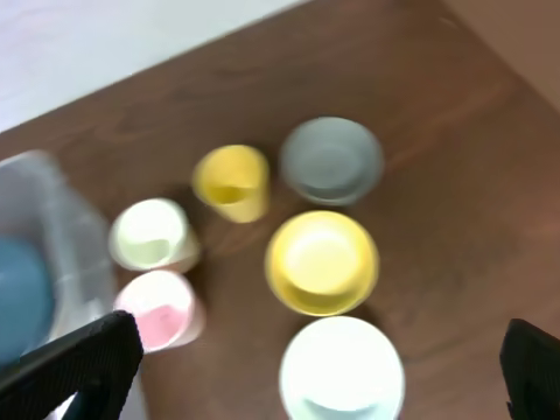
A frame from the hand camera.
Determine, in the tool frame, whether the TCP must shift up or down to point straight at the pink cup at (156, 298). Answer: To aim directly at the pink cup at (156, 298), the end effector must shift, in its own frame, down.
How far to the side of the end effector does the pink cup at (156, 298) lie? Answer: The sideways correction needed to align the end effector with the pink cup at (156, 298) is 17.7 centimeters to the left.
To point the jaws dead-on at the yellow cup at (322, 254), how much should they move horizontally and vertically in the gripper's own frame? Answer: The alignment correction needed for the yellow cup at (322, 254) in gripper coordinates is 0.7 centimeters to the right and 17.5 centimeters down.
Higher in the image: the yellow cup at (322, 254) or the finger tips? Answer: In the image, the yellow cup at (322, 254) appears higher than the finger tips.
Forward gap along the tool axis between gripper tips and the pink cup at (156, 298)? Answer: Counting only the direction the gripper points, the pink cup at (156, 298) is ahead of the jaw tips by 26.6 centimeters.
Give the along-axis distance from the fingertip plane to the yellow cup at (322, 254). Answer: The axial distance from the jaws to the yellow cup at (322, 254) is 33.0 centimeters.
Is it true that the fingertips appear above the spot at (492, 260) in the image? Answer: No.
